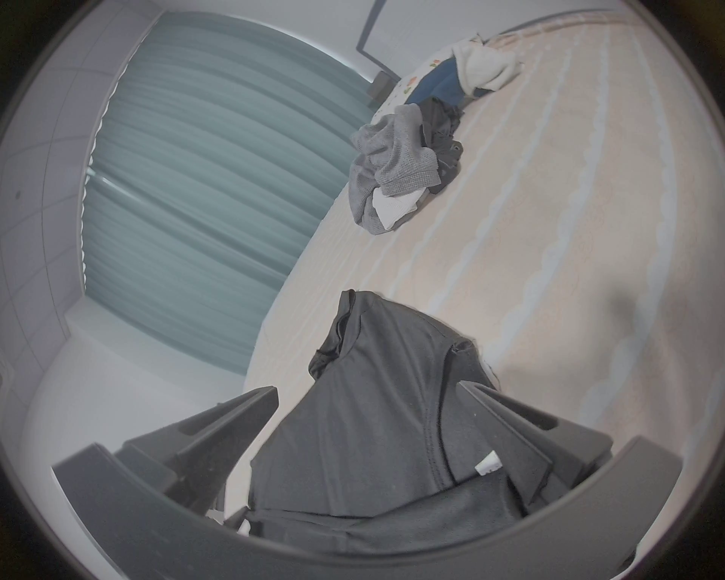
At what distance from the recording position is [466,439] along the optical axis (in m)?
0.106

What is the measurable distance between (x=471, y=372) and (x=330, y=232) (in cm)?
76.0

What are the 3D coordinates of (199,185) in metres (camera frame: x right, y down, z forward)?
(-1.202, -0.768, 1.071)

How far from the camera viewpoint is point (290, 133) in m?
1.068

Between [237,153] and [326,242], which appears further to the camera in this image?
[237,153]

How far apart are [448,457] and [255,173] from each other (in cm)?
162.7

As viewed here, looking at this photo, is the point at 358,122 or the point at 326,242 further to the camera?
the point at 358,122

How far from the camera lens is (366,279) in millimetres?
336

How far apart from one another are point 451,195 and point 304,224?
1370mm

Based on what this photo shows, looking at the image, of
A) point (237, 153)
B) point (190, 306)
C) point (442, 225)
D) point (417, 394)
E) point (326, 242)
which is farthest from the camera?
point (190, 306)

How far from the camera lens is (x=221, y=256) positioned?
1402mm

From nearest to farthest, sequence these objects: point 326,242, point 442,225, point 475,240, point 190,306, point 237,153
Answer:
point 475,240
point 442,225
point 326,242
point 237,153
point 190,306

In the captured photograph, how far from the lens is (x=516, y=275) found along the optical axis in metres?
0.131

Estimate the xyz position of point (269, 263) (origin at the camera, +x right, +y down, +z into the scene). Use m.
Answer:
(-0.778, -0.226, 1.531)

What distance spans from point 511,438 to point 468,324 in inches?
4.53

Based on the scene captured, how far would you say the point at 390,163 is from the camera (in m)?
0.254

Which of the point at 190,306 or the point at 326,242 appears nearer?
the point at 326,242

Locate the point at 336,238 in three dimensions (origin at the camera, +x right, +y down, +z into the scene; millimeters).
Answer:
(-87, -177, 650)

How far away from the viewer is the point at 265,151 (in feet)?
3.567

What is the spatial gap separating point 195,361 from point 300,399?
2473 millimetres

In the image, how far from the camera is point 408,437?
0.139m

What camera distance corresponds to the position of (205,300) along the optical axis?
156.1cm

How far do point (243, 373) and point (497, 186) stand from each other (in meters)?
2.886
